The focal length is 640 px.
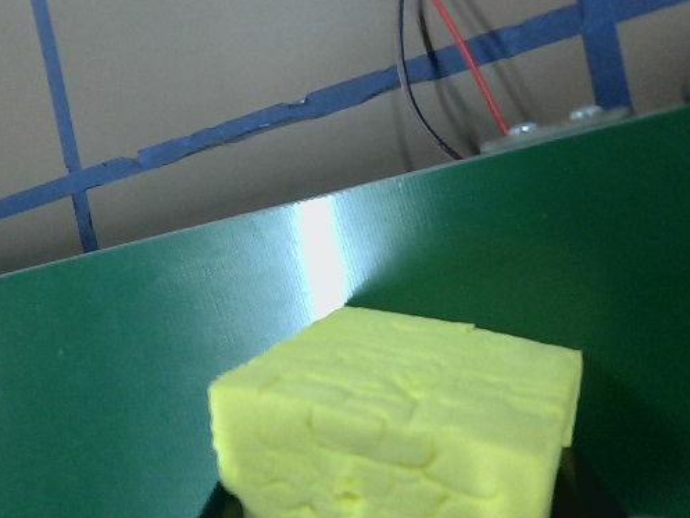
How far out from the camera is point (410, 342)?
0.15m

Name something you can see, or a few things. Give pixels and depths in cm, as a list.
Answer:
- block [396, 449]: 11.8 cm

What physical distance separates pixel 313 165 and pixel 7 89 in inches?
7.05

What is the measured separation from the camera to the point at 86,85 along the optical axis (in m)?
0.30

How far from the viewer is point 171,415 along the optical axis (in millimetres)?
205

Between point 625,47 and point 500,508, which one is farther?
point 625,47

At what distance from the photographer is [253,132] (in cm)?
25.9

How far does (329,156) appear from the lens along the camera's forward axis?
0.24m

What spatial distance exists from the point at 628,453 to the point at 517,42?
0.431 feet

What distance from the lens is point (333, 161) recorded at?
0.801 ft

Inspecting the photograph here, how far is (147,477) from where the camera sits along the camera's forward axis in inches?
8.36

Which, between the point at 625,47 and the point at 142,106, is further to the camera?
the point at 142,106

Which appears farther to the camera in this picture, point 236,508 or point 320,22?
point 320,22

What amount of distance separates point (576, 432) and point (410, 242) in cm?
5.9

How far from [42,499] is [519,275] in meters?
0.19

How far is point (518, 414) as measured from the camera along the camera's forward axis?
0.391 ft

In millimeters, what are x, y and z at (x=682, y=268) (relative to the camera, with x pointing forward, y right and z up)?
(135, 71, -2)

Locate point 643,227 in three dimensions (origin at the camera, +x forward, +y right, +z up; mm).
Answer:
(137, 64, 7)
